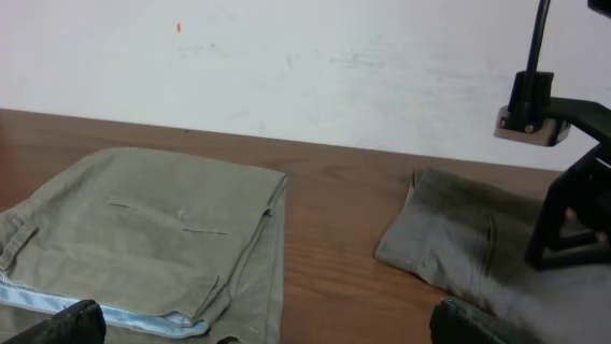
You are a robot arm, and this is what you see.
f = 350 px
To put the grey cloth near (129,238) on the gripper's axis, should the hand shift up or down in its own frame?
Down
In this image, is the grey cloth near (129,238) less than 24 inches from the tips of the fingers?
Yep
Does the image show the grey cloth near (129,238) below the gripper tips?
Nope
